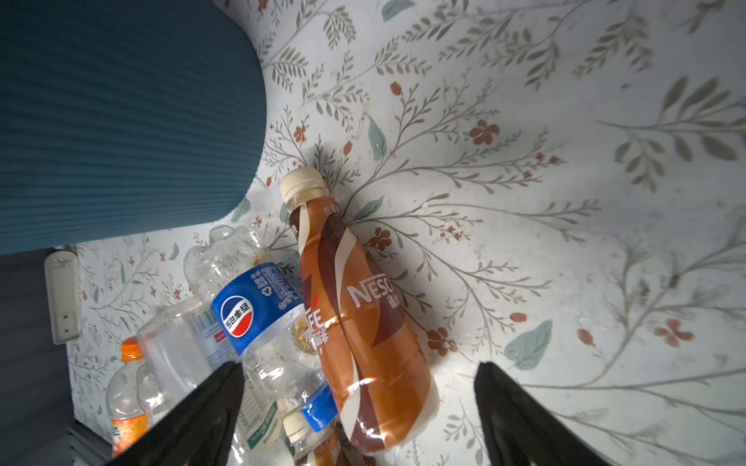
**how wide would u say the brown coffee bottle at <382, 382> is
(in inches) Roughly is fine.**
Around 2 inches across.

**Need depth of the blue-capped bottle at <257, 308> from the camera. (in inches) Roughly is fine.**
It's roughly 7 inches from the lens.

